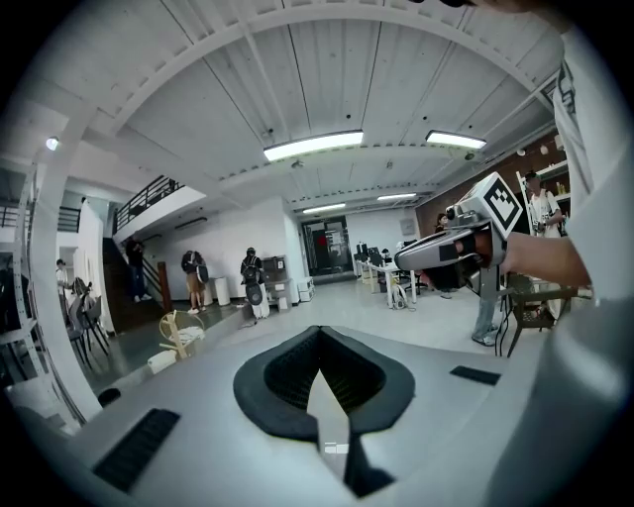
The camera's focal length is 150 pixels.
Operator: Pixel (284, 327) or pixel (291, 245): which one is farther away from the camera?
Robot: Pixel (291, 245).
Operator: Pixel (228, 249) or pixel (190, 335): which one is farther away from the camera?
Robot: Pixel (228, 249).
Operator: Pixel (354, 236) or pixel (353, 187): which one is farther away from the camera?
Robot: Pixel (354, 236).
